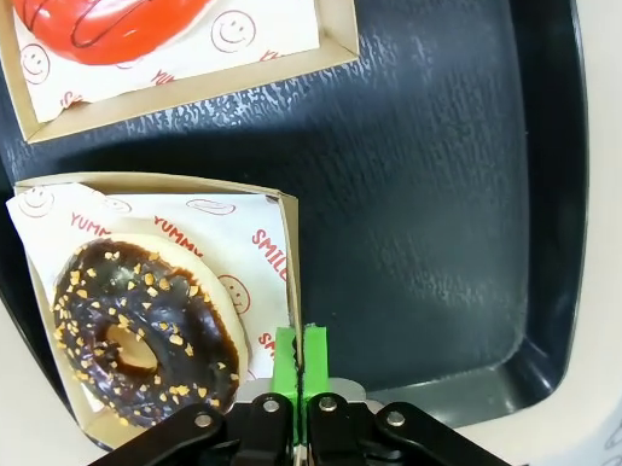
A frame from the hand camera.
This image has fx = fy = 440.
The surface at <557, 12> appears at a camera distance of 0.14 meters.
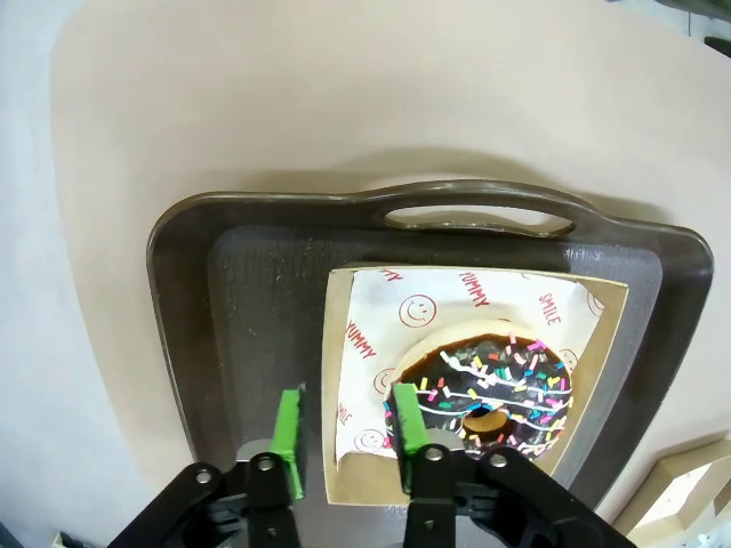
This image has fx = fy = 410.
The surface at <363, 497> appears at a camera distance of 0.21 meters.
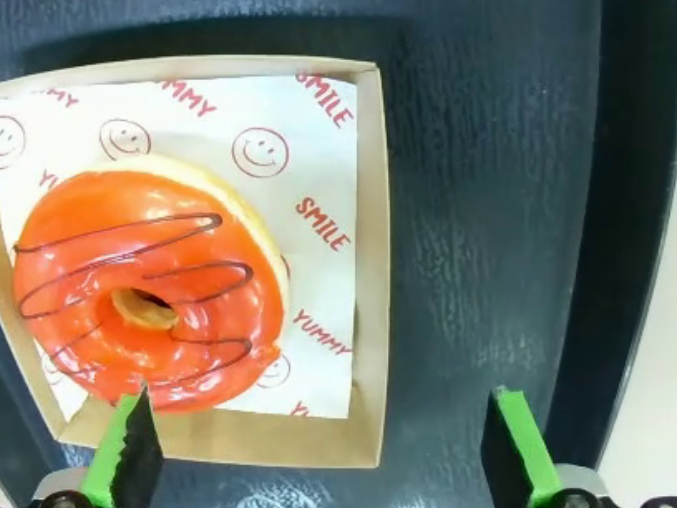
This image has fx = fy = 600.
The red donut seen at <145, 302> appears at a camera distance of 0.18 meters.
